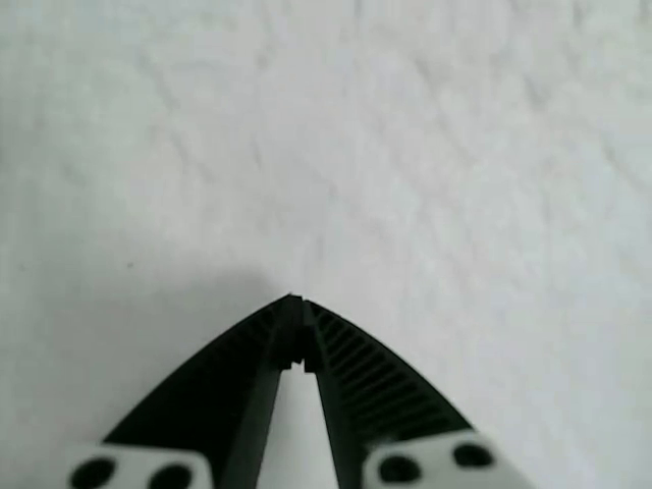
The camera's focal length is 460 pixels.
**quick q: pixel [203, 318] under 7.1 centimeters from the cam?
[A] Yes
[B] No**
[B]

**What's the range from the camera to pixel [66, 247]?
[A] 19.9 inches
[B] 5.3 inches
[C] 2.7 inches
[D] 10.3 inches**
[B]

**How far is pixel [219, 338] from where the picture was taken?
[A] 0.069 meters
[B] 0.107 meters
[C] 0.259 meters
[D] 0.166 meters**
[B]

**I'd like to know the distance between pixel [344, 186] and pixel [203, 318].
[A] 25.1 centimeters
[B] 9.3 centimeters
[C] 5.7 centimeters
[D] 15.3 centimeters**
[C]

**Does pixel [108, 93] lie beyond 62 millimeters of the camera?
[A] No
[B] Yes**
[B]

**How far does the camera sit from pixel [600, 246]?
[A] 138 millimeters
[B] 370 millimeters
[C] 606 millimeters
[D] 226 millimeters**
[A]

